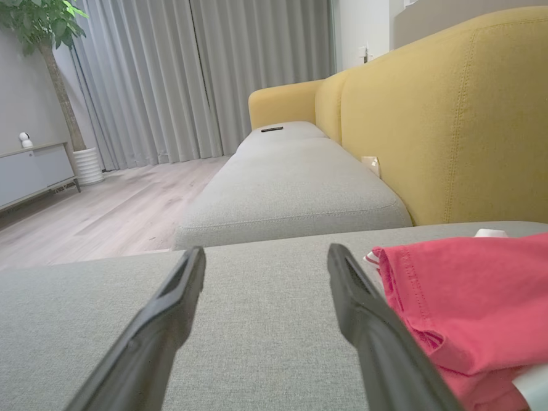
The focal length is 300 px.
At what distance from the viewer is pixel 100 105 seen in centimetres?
373.7

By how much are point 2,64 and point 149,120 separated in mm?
1478

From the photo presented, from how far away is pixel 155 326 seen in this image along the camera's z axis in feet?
0.232

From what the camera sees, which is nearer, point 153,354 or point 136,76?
point 153,354

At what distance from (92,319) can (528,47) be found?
28.91 inches

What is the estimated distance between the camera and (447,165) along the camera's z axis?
0.586m

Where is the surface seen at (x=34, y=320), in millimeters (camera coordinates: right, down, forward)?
(-281, 133, 328)

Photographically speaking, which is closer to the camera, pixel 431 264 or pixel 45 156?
pixel 431 264

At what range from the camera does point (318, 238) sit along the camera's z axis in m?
0.479

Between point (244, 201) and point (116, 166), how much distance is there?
3.830 meters

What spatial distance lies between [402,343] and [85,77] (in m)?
4.528

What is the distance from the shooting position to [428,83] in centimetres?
61.4

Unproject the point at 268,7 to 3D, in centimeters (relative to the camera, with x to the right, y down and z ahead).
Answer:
(-6.3, -211.4, 339.0)

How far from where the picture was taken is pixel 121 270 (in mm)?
432

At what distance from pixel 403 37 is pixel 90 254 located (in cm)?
185.0

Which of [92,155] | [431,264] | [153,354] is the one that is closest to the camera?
[153,354]

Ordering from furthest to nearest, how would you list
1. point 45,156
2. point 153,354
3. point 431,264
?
point 45,156
point 431,264
point 153,354

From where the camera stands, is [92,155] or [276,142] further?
[92,155]

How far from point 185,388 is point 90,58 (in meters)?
4.375

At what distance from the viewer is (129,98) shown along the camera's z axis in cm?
371.1

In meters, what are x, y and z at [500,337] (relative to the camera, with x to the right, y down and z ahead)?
(0.140, 0.082, 0.183)

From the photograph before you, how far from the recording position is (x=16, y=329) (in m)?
0.314

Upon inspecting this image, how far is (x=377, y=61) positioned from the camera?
1089 millimetres
